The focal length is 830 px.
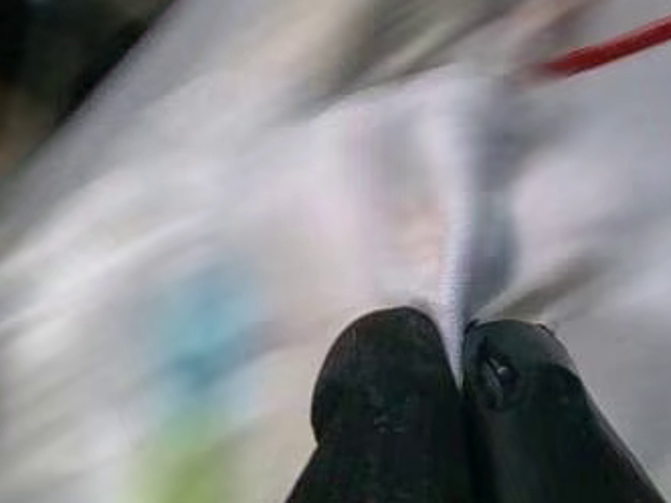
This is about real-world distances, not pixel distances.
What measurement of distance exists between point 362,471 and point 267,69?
385 mm

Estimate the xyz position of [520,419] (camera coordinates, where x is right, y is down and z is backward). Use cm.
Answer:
(1.6, 1.4, -6.8)

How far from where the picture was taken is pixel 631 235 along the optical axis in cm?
30.5

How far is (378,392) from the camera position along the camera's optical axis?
74mm

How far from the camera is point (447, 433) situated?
2.74 inches

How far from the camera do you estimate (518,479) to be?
0.063m

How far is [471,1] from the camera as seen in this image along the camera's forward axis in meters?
0.390

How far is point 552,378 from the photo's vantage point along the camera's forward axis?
0.072m

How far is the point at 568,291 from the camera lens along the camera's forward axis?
30.5 cm

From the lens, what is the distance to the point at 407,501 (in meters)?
0.062

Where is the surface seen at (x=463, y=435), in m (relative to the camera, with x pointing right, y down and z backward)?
(0.011, 0.016, -0.072)

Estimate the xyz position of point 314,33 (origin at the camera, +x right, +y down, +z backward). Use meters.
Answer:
(-0.010, -0.107, -0.411)

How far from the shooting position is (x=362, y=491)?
0.209ft
